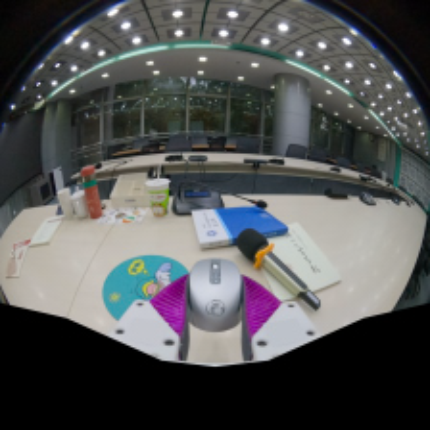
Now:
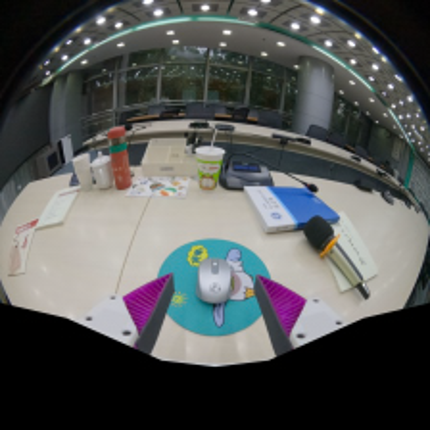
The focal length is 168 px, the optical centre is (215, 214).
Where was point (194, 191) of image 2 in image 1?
[149, 218]
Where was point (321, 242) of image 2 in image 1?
[253, 253]
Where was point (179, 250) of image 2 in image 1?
[124, 263]
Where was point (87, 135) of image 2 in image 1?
[77, 168]
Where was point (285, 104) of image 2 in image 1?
[265, 128]
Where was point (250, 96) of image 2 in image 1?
[231, 124]
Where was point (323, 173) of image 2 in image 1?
[305, 191]
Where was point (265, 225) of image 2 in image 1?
[198, 242]
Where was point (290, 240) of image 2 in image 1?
[225, 255]
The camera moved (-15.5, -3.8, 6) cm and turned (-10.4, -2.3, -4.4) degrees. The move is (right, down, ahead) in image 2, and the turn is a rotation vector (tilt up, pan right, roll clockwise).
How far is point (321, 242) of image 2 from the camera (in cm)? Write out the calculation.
In image 1: (253, 253)
Lens distortion: too large to triangulate
Depth by eye ≈ 33.9 cm
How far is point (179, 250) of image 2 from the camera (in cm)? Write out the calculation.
In image 1: (124, 263)
Lens distortion: too large to triangulate
Depth by eye ≈ 35.3 cm
